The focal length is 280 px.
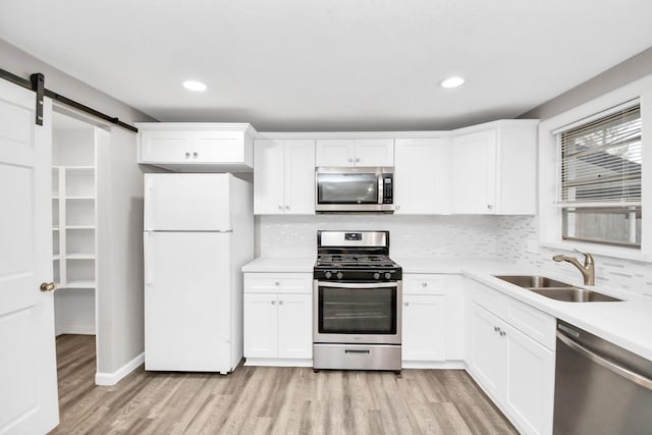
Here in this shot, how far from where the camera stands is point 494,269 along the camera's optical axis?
2.53 m

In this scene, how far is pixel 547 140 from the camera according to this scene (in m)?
2.39

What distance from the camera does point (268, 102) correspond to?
2334 mm

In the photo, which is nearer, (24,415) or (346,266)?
(24,415)

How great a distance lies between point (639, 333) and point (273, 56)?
7.38 feet

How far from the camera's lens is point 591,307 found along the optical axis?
151 cm

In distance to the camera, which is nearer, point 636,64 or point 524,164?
point 636,64

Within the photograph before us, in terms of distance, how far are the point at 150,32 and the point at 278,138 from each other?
149 centimetres

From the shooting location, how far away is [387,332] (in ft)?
8.23

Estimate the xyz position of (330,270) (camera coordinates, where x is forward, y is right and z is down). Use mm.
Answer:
(2516, 42, 480)

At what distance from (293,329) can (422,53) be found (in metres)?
2.36

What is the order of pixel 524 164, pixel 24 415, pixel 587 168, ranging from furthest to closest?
pixel 524 164 > pixel 587 168 > pixel 24 415

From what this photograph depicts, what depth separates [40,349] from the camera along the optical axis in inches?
65.4

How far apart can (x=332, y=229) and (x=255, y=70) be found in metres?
1.83

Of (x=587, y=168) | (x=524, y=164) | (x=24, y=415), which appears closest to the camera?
(x=24, y=415)

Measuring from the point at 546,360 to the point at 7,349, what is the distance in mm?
2963

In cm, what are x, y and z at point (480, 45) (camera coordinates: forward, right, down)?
(154, 85, -95)

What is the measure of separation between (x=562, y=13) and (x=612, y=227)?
4.90 feet

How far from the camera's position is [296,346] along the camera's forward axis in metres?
2.55

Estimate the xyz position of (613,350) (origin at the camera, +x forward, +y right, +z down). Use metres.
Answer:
(1.20, 1.24, 0.58)

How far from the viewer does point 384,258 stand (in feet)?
9.76

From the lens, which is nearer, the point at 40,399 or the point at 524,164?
the point at 40,399

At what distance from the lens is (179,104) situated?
240 cm
